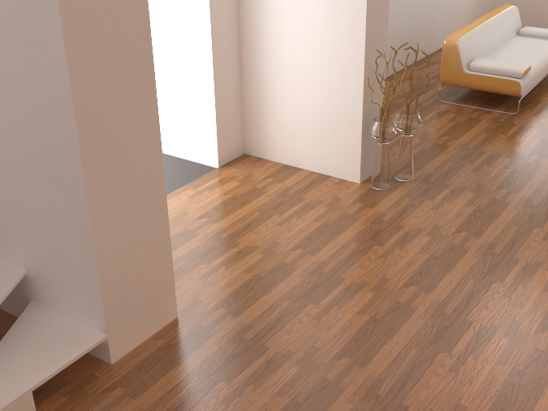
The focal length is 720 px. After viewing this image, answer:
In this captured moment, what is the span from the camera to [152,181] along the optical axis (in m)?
3.59

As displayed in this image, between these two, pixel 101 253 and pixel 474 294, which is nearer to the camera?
pixel 101 253

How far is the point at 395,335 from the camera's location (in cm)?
384

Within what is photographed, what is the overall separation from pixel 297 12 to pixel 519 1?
6.02 m

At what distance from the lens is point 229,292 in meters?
4.25

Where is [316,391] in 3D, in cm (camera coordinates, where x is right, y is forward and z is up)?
(20, 346, -90)

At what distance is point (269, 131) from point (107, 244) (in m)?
2.69

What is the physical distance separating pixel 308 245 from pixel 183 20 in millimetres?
2067

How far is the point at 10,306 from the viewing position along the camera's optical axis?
4.06m

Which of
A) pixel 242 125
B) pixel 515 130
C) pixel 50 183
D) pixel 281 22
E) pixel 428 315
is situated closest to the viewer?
pixel 50 183

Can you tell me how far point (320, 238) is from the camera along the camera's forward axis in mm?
4805

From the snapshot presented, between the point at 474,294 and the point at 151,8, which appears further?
the point at 151,8

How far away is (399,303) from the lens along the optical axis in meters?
4.11

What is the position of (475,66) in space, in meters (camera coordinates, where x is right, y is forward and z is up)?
(1.96, 6.97, 1.36)

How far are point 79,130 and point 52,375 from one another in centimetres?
115

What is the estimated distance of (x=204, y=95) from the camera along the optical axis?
568 centimetres

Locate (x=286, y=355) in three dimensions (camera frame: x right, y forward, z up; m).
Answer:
(0.06, 3.71, -0.77)

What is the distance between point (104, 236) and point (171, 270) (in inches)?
22.9

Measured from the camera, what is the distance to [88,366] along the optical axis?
3667 millimetres

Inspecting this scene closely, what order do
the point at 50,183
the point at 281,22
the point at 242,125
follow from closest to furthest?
the point at 50,183
the point at 281,22
the point at 242,125

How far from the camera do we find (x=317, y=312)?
13.3 feet

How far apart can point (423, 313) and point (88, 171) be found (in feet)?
6.52

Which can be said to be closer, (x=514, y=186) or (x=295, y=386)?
(x=295, y=386)
